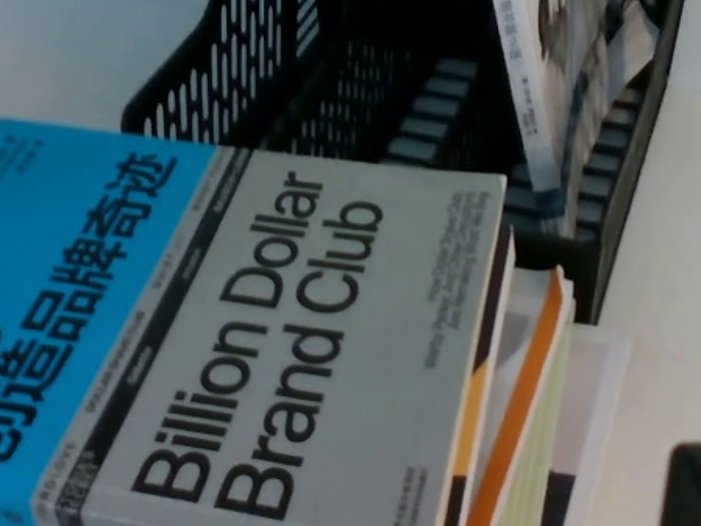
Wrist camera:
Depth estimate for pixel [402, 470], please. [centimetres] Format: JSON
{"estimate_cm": 28.7}
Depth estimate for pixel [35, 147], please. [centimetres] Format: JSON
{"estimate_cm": 41.0}
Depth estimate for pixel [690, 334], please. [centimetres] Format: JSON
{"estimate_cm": 48.3}
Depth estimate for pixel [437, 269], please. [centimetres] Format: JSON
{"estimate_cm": 34.5}
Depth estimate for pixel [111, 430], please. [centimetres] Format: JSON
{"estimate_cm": 30.6}
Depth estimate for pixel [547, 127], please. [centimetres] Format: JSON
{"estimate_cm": 45.3}
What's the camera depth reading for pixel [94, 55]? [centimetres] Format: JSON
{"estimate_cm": 72.9}
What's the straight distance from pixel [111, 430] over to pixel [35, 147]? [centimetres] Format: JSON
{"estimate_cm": 16.0}
